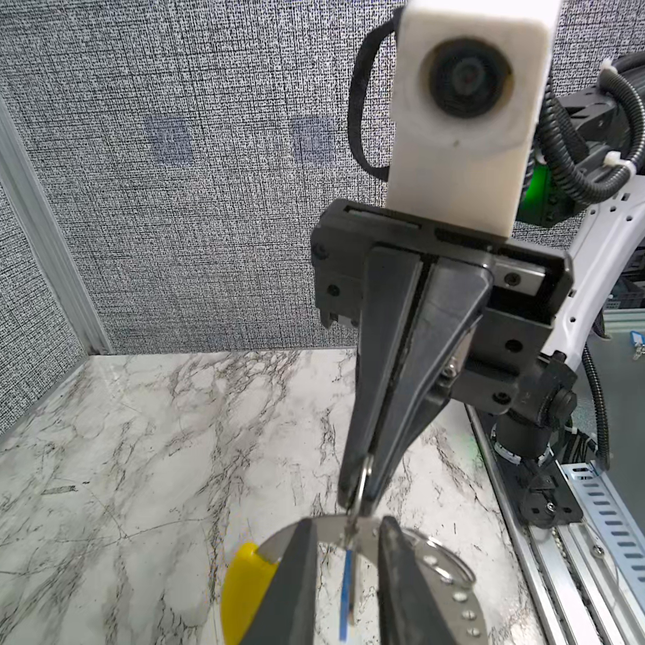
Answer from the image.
Is the closest approach of the TCP's axis to the blue key seen at <346, 592> within 0.6 in?
A: No
B: Yes
=> A
